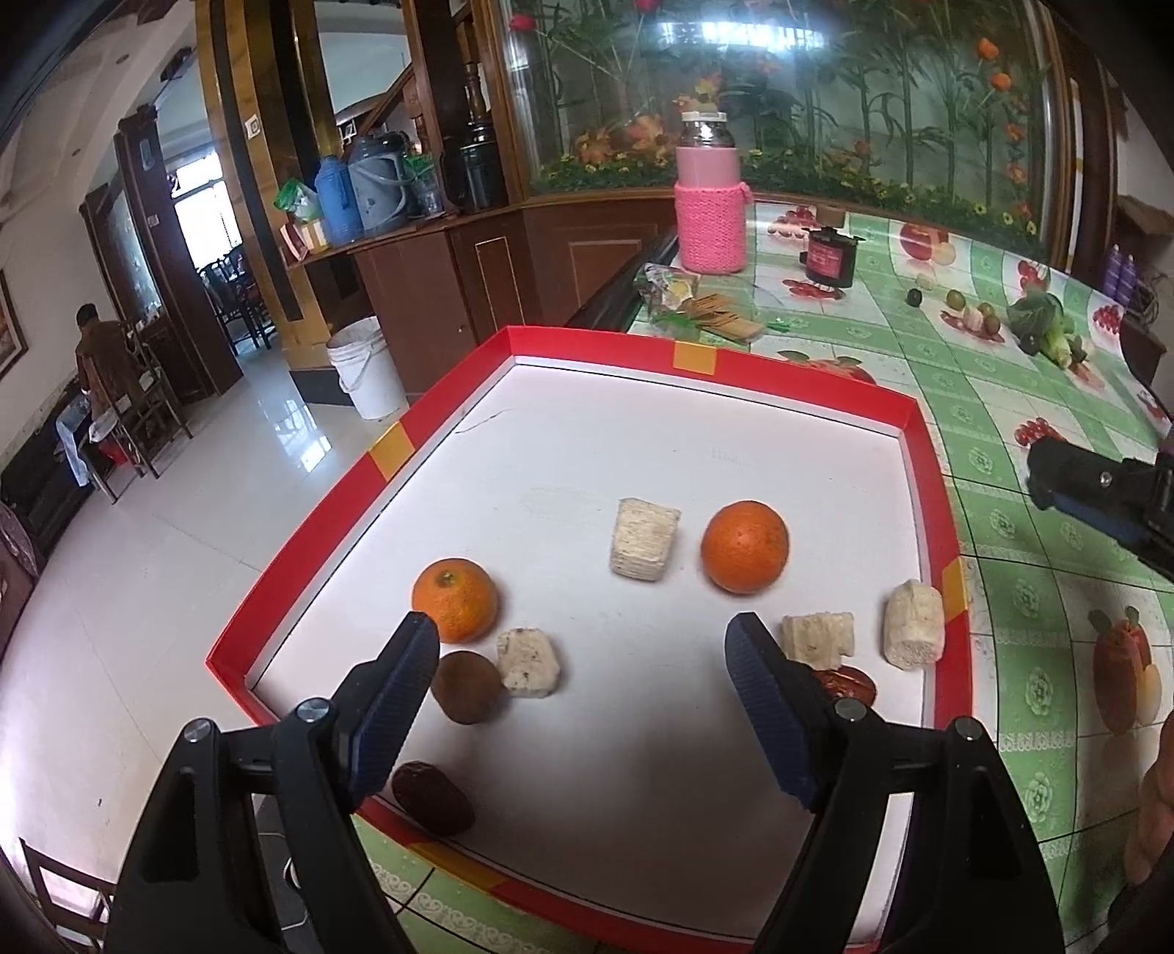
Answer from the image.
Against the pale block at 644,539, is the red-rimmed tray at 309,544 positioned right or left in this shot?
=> Left.
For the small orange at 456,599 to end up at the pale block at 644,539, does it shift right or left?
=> Right.
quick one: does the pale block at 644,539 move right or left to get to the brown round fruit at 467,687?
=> Left.
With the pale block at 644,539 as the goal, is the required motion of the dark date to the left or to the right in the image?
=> Right.
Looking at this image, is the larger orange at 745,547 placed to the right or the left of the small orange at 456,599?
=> Right.
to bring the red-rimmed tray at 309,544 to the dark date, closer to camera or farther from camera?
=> Closer.
